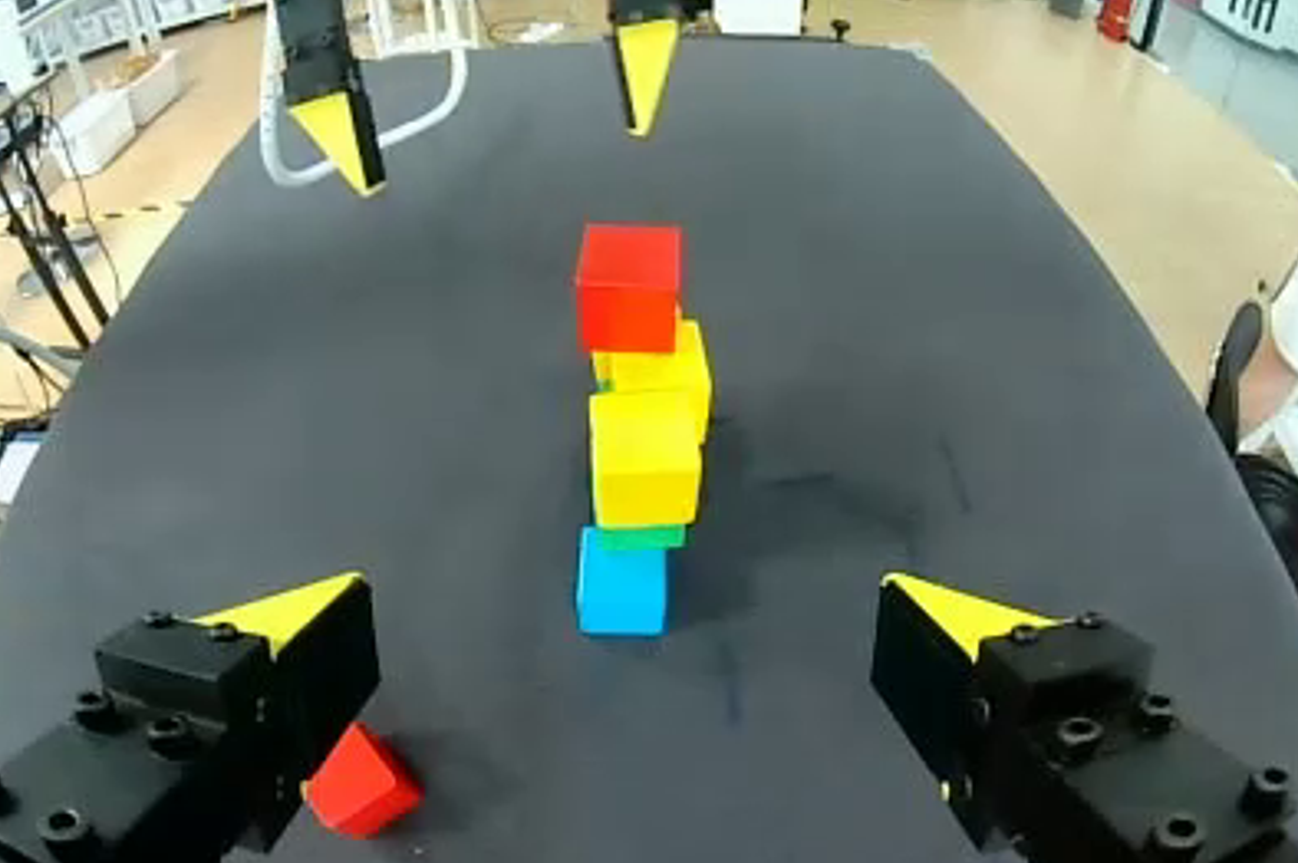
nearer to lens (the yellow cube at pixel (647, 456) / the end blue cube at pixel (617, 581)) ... The yellow cube
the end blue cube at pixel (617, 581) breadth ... 2.9cm
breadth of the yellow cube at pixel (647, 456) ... 3.0cm
